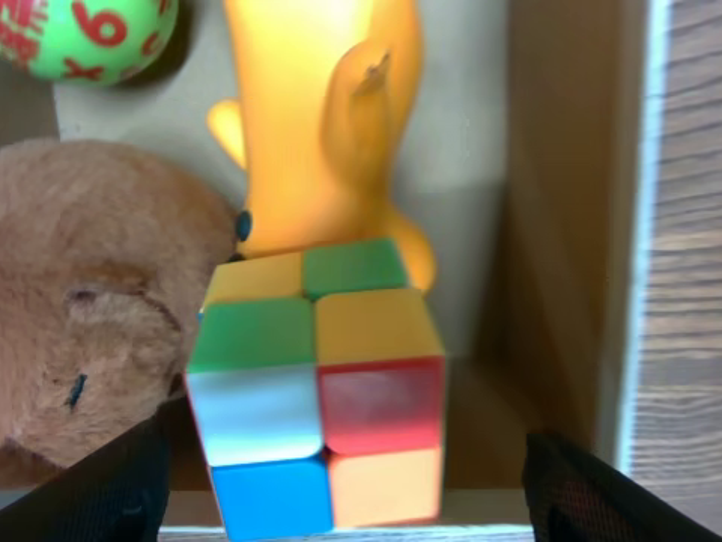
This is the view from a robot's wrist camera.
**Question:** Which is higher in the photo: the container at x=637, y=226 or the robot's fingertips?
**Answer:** The container at x=637, y=226 is higher in the photo.

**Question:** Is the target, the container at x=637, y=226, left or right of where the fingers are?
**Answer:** That's right.

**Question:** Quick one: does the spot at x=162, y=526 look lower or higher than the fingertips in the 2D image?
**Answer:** In the 2D image, the spot at x=162, y=526 appears lower than the fingertips.

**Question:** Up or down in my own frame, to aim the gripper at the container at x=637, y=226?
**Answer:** For pointing at the container at x=637, y=226, the required vertical shift in the gripper's own frame is up.

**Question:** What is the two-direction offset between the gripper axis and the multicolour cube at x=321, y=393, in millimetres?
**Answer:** 5 millimeters left and 12 millimeters up should do it.

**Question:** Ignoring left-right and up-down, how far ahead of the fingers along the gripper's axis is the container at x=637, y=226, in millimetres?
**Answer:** I'd say 22 millimeters.

